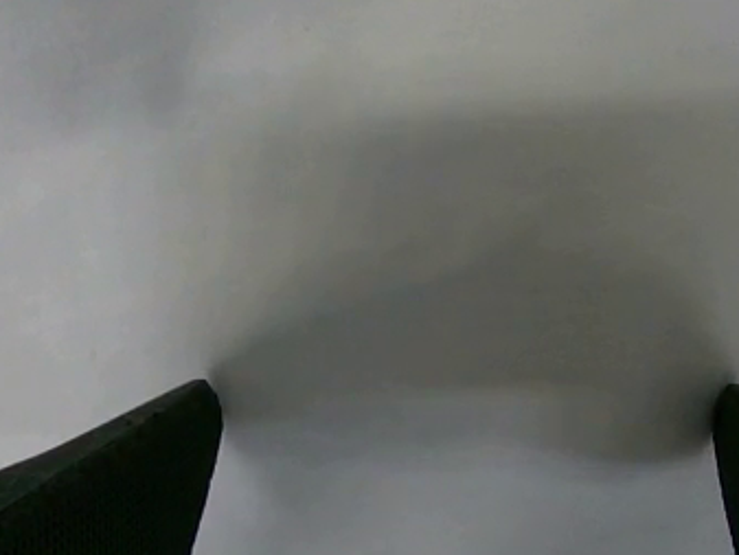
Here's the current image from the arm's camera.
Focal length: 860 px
point (628, 1) vs point (343, 466), which is further away point (343, 466)
Range to point (641, 457) (cm)? 14.4
Next: point (231, 391) or point (571, 178), which is closer to the camera? point (571, 178)
